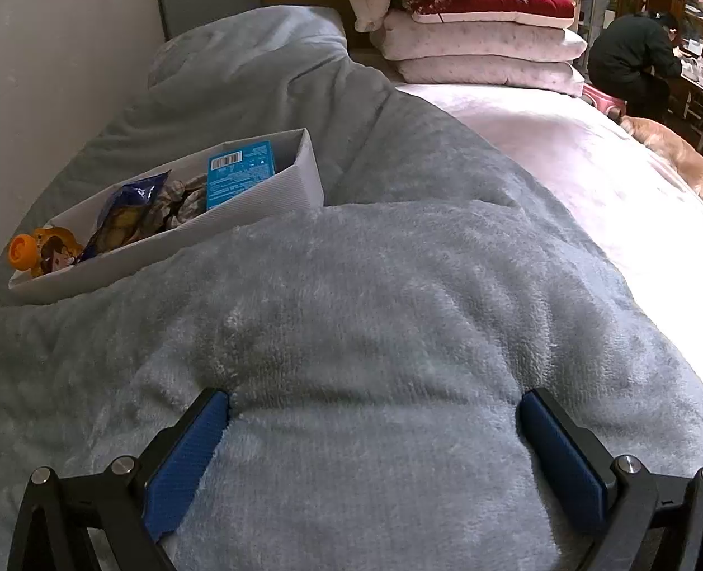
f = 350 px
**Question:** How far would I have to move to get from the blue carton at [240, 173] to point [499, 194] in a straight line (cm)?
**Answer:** Somewhere around 20.6cm.

